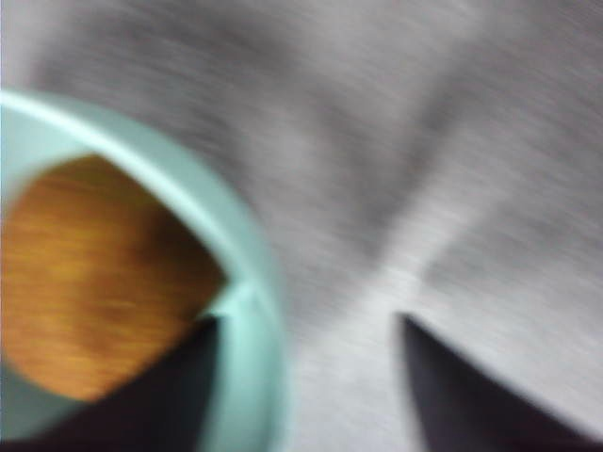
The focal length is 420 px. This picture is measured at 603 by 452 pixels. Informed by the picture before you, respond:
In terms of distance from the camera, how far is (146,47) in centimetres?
11.8

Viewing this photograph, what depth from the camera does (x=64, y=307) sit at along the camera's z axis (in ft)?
0.335

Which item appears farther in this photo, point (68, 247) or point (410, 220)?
point (410, 220)

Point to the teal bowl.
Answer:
(258, 282)

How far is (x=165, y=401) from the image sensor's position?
0.081 metres

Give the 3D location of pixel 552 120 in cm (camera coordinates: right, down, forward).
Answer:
(6.4, -2.8, 11.2)

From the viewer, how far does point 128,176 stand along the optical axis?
4.07 inches

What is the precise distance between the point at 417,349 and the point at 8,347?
0.103 meters

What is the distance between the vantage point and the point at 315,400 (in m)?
0.157

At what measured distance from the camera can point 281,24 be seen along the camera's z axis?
0.111 metres

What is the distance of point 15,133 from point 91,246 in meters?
0.057

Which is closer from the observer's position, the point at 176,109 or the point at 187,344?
the point at 187,344

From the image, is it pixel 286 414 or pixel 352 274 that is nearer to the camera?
pixel 352 274

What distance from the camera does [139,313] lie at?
100 mm

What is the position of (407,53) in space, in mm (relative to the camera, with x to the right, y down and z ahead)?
(25, -45, 110)

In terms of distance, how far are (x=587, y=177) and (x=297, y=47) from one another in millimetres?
86

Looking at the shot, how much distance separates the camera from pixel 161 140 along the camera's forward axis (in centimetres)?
12.2

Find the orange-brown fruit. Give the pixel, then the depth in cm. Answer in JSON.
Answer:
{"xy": [94, 272], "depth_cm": 9.9}
